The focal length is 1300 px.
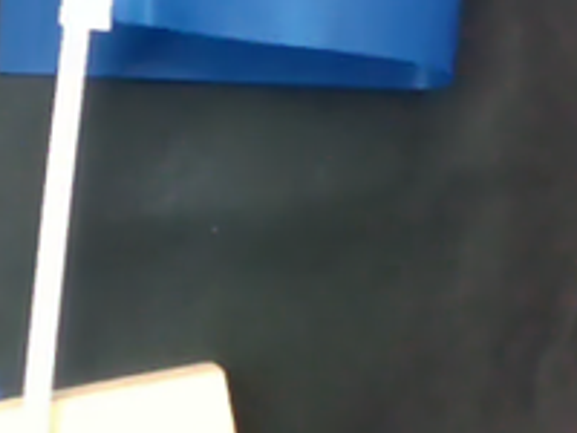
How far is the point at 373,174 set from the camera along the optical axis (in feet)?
0.989

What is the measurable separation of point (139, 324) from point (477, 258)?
0.256 feet

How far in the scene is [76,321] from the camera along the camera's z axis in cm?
28.7

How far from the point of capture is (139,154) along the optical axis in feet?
0.950

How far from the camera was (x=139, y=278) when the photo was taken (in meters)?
0.290

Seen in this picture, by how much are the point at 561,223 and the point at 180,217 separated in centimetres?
8.7

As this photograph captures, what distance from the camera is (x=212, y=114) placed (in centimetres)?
29.3

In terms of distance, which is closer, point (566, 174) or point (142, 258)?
point (142, 258)

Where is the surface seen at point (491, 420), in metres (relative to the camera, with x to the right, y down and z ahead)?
(0.045, 0.045, 0.308)

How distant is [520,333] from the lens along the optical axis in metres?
0.310

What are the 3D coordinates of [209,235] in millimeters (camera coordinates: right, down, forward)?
(-18, 4, 293)

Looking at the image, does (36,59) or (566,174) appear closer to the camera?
(36,59)

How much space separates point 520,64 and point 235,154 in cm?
6.9

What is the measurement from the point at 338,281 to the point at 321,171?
2.5 cm

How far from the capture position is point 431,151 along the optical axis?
0.999 ft

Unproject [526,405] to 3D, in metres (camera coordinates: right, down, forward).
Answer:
(0.052, 0.042, 0.310)

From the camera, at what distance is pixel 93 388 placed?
28.2 cm

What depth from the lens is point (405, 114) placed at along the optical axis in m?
0.303

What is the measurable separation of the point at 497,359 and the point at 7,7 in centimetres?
13.6

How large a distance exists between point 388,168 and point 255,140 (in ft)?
0.101
